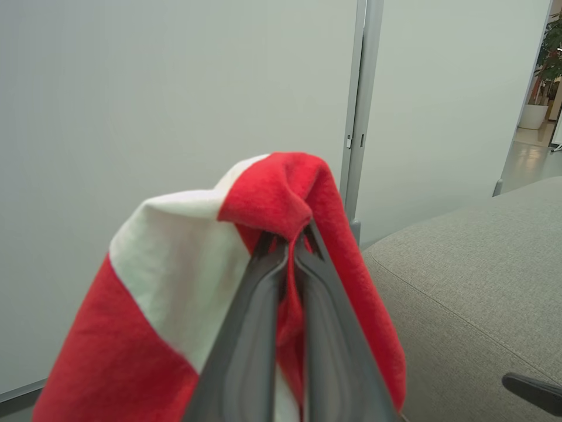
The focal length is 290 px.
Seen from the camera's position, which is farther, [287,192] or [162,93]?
[162,93]

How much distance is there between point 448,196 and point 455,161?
14.8 cm

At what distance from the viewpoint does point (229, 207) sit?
8.2 centimetres

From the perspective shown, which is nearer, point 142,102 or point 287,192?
point 287,192

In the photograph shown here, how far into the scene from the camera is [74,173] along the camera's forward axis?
0.46 m

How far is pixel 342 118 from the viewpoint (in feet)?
2.35

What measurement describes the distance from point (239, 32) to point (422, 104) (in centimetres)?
61.2

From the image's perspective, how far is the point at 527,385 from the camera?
149 mm

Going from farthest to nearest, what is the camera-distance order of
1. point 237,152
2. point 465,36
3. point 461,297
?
point 465,36, point 237,152, point 461,297

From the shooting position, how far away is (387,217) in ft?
3.20

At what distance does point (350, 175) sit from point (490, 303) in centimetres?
48.3

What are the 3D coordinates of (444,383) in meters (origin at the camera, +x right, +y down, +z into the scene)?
(0.231, 0.244, 0.401)

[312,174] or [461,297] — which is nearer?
[312,174]

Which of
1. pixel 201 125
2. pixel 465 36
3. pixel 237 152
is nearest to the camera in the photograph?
pixel 201 125

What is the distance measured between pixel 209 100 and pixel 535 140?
4833 millimetres

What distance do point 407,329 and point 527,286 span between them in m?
0.19

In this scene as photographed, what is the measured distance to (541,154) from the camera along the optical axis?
3.13 meters

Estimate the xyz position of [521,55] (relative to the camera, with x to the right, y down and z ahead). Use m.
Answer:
(0.936, -0.602, 1.039)

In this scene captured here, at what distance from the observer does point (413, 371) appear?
17.40 inches

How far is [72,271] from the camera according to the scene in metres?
0.52

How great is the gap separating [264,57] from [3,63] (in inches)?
16.10

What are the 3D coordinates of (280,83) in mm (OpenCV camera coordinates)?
(2, -270, 593)

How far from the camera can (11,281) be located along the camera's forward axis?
471 mm
